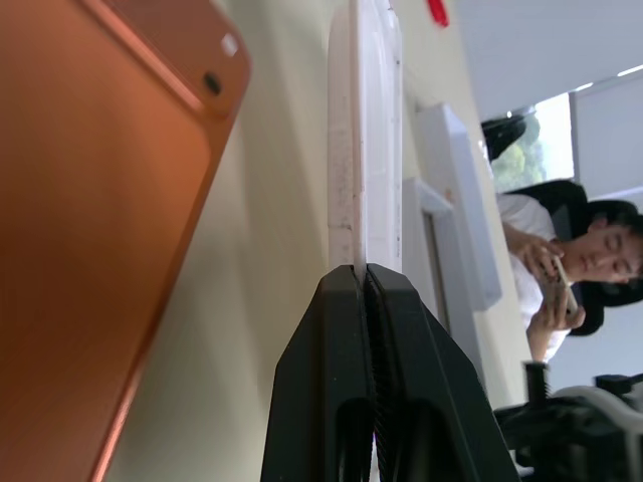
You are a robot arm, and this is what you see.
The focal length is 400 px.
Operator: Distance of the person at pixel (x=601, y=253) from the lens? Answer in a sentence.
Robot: The person at pixel (x=601, y=253) has a depth from the camera of 92.9 centimeters.
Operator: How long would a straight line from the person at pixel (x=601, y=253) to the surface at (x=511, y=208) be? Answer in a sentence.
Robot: A straight line from the person at pixel (x=601, y=253) to the surface at (x=511, y=208) would be 23.4 centimeters long.
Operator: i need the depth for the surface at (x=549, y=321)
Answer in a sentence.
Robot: The z-distance from the camera to the surface at (x=549, y=321) is 90.5 centimeters.
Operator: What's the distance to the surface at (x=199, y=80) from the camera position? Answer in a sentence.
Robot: Relative to the camera, the surface at (x=199, y=80) sits at a depth of 11.1 centimeters.
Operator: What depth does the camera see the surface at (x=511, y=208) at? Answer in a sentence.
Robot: The distance between the lens and the surface at (x=511, y=208) is 105.9 centimeters.
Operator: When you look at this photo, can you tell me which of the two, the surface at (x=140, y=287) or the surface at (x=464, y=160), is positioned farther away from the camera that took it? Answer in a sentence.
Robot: Of the surface at (x=140, y=287) and the surface at (x=464, y=160), the one farther from the camera is the surface at (x=464, y=160).
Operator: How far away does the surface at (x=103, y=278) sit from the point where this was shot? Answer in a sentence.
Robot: From the lens, the surface at (x=103, y=278) is about 8.5 centimeters away.
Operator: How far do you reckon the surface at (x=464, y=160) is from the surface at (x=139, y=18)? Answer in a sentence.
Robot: The real-world distance between the surface at (x=464, y=160) and the surface at (x=139, y=18) is approximately 35.9 centimeters.
